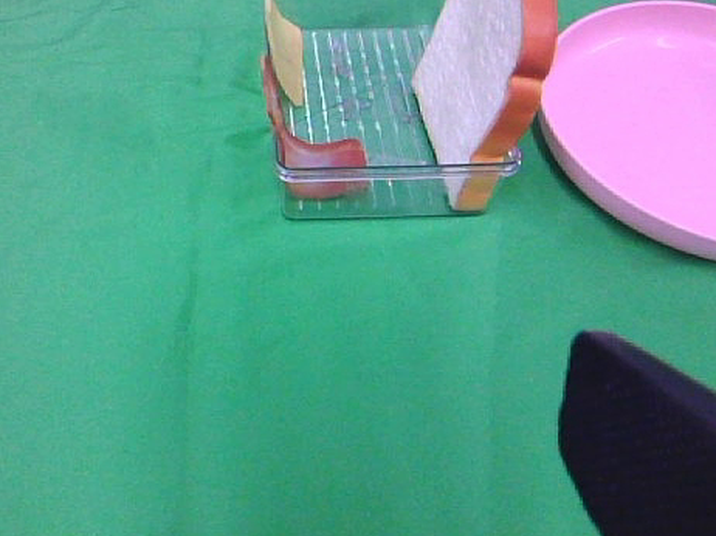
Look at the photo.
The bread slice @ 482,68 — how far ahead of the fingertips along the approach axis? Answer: Around 11.9 inches to go.
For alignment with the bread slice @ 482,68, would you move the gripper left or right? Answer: I'd say right.
